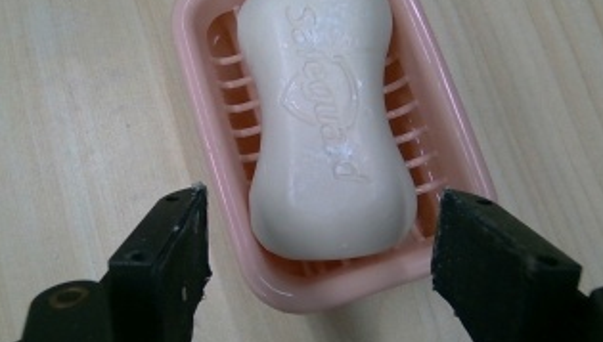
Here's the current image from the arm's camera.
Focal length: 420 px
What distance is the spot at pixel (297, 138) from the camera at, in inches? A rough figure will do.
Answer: 5 inches
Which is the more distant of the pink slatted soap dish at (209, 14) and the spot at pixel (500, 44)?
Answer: The spot at pixel (500, 44)
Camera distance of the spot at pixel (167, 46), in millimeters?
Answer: 177 millimeters
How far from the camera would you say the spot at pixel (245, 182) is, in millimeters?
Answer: 135 millimeters
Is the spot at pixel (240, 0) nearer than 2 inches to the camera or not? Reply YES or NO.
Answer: NO
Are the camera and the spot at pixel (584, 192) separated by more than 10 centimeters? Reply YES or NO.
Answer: YES
